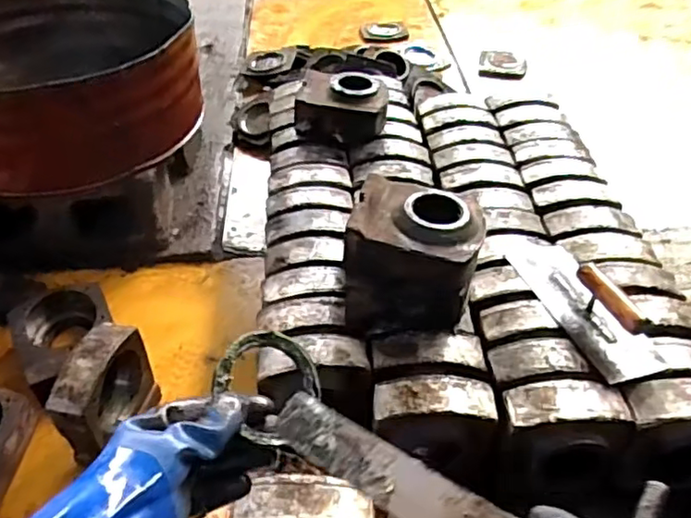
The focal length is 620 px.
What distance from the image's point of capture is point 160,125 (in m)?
1.097

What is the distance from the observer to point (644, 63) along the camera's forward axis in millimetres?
1695

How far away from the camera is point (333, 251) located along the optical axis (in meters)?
0.989

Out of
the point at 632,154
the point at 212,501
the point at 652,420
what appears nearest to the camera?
the point at 212,501

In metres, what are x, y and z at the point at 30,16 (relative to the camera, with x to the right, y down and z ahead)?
(-0.635, -0.488, 1.227)

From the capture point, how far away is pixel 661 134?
151.7cm

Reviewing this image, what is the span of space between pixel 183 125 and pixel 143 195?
15.7cm

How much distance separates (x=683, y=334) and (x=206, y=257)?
2.680 ft

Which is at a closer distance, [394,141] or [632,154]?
[394,141]

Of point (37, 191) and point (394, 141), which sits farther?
point (394, 141)

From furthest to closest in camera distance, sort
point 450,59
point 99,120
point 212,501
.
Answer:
1. point 450,59
2. point 99,120
3. point 212,501

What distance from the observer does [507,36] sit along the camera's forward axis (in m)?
1.836

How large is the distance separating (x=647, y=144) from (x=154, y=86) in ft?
3.722

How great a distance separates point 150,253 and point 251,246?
0.643 ft

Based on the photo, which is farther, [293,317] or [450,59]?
[450,59]

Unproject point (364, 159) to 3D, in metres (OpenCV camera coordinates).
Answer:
(0.035, -0.189, 1.180)

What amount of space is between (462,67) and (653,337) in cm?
111.5

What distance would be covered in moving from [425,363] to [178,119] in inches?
25.51

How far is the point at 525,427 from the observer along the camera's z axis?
768 millimetres

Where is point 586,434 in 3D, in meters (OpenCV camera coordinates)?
(0.297, 0.216, 0.773)

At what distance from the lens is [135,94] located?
1.011 m

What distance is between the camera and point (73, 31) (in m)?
1.286

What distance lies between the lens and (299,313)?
883mm
